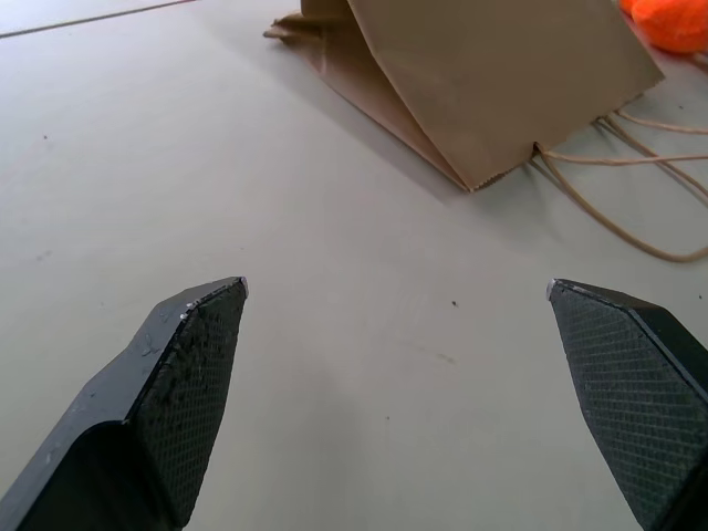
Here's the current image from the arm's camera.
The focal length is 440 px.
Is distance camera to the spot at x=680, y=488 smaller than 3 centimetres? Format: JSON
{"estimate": false}
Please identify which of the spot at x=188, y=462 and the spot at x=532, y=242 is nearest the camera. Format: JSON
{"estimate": "spot at x=188, y=462"}
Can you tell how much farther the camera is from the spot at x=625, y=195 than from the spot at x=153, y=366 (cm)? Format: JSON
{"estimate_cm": 15.6}
